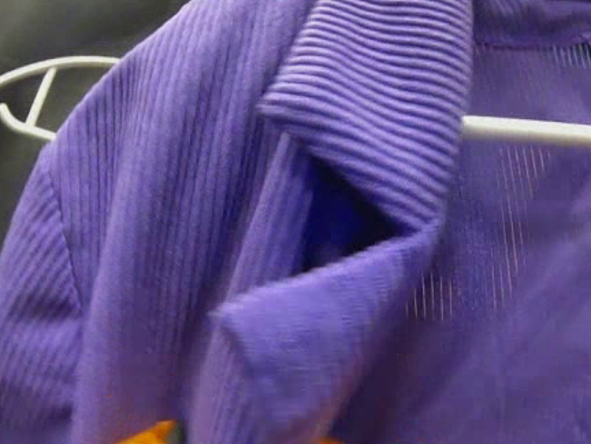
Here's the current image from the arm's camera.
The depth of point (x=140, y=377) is 12.6 cm.
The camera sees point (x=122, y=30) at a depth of 73.9 cm.
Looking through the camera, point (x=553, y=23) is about 14.9 cm away.
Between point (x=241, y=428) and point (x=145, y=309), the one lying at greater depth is point (x=145, y=309).
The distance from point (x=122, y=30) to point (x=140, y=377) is 83.3 cm.
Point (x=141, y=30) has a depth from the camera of 77.4 cm.
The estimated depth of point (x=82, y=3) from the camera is 67.0 cm.
